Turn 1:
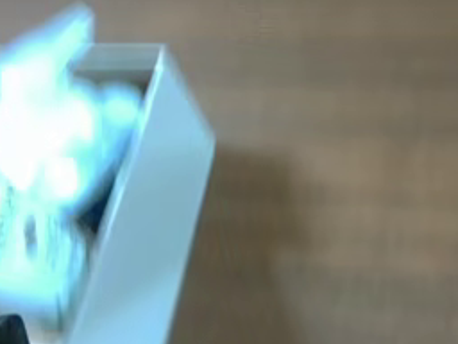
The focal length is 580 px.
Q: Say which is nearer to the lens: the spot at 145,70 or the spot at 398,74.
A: the spot at 145,70
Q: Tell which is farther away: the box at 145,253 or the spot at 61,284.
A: the box at 145,253
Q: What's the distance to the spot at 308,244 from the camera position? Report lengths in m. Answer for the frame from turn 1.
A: 0.387 m
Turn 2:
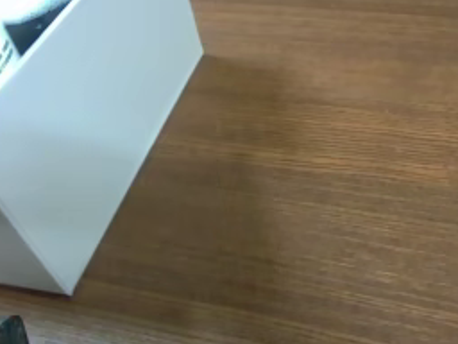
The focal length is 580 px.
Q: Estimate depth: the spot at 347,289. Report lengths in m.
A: 0.256 m
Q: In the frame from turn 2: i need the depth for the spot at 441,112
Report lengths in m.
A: 0.316 m
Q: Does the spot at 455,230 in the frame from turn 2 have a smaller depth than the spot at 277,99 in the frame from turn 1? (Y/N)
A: Y
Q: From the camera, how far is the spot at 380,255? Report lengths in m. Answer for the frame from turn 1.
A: 0.368 m
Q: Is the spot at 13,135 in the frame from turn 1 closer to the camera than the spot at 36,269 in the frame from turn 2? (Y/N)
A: N
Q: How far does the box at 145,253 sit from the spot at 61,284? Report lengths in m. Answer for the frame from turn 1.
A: 0.059 m
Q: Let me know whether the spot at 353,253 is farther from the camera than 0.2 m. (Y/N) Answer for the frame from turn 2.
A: Y
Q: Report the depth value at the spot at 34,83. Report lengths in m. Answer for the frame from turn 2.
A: 0.242 m
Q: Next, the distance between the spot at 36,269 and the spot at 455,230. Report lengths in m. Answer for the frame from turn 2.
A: 0.188 m
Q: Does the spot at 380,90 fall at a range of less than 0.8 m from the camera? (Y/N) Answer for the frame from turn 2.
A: Y
